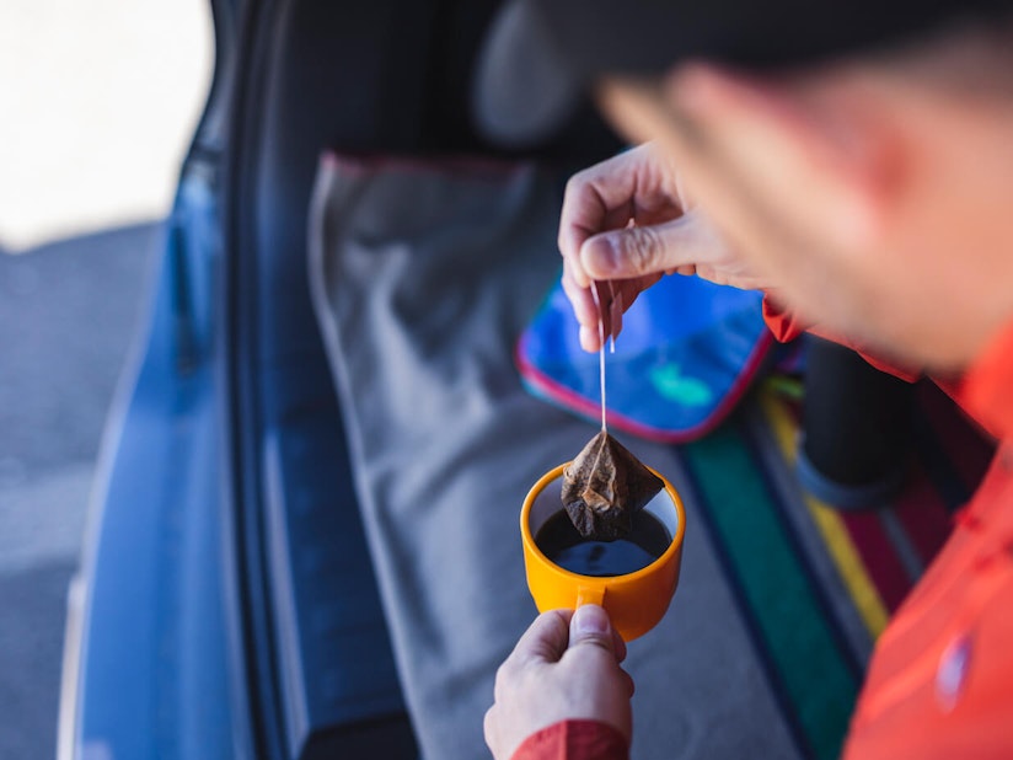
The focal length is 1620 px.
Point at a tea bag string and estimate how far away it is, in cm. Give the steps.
Location: (603, 344)
Edges: (595, 282), (604, 432)
Apparent size = √((604 - 595)² + (432 - 282)²) = 150 px
Physical size ≈ 8.1 cm
Distance = focal length × physical size / apparent size = 1620 × 8.1 / 150 = 87.5 cm
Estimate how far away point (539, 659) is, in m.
0.76
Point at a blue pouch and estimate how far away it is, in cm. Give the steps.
Location: (654, 359)
Edges: (521, 372), (775, 344)
Apparent size = √((775 - 521)² + (372 - 344)²) = 256 px
Physical size ≈ 19.2 cm
Distance = focal length × physical size / apparent size = 1620 × 19.2 / 256 = 121.5 cm
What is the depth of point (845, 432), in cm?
109.9
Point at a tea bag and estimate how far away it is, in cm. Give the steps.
Location: (606, 488)
Edges: (596, 539), (614, 437)
Apparent size = √((614 - 596)² + (539 - 437)²) = 104 px
Physical size ≈ 5.3 cm
Distance = focal length × physical size / apparent size = 1620 × 5.3 / 104 = 82.6 cm
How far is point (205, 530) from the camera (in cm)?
118.0
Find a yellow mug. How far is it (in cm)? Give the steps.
Location: (610, 590)
Edges: (521, 534), (674, 588)
Apparent size = √((674 - 521)² + (588 - 534)²) = 162 px
Physical size ≈ 8.0 cm
Distance = focal length × physical size / apparent size = 1620 × 8.0 / 162 = 80.0 cm
